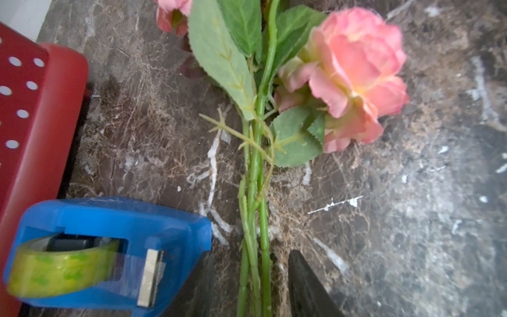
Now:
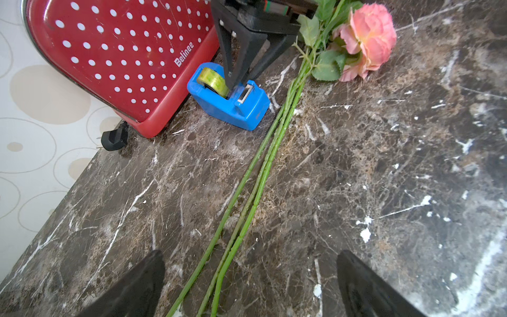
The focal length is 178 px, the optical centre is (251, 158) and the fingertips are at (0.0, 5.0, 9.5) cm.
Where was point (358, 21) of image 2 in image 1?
[348, 58]
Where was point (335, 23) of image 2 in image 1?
[284, 59]
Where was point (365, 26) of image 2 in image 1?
[370, 68]
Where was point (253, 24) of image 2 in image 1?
out of view
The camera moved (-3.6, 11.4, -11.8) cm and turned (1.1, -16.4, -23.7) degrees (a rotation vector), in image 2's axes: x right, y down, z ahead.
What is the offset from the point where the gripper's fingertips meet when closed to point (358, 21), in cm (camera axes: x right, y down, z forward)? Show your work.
Same point in image 1: (348, 58)
Lens distortion: small
Corrected for the turn = (348, 58) rotated by (-1.1, 16.4, 23.7) degrees = (471, 107)
Parallax in x = 471 − 358 = 113 px
Pixels from centre = 471 − 251 = 220 px
Depth = (focal length × move right − pixels from centre × move ahead) / parallax = (178 × (-3.6) − 220 × (-11.8)) / 113 = (-640.8 − (-2596)) / 113 = 1955.2 / 113 = 17.3 cm
Right of the camera ≈ 10.5 cm
Down from the camera ≈ -12.5 cm
From the fingertips = (right, down, depth) − fingertips = (10.5, -12.5, 17.3) − (0.0, 5.0, 9.5) = (10.5, -17.5, 7.8) cm
Between the fingers? no
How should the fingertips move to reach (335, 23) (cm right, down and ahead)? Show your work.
Same point in image 1: (284, 59)
Lens distortion: small, but non-square pixels can throw off triangulation
Depth by eye ≈ 21.0 cm
Right of the camera ≈ 10.0 cm
Down from the camera ≈ -14.9 cm
From the fingertips = (right, down, depth) − fingertips = (10.0, -14.9, 21.0) − (0.0, 5.0, 9.5) = (10.0, -19.9, 11.5) cm
Between the fingers? no
